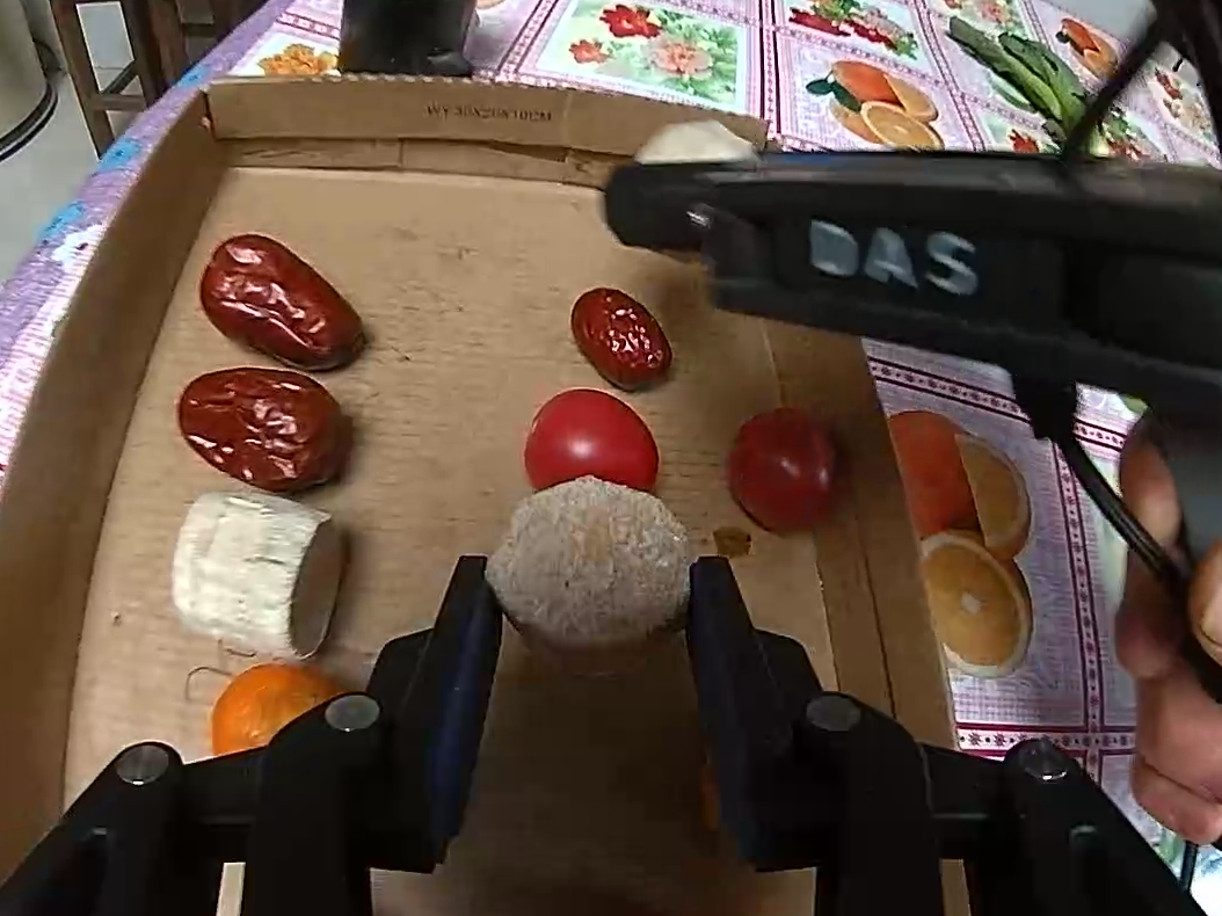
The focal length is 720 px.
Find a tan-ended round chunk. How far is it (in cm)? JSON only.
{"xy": [590, 567], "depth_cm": 10.5}
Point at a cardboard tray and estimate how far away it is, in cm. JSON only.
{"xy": [449, 206], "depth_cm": 23.4}
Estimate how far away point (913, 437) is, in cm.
21.7
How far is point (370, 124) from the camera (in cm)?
22.3
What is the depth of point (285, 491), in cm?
16.7
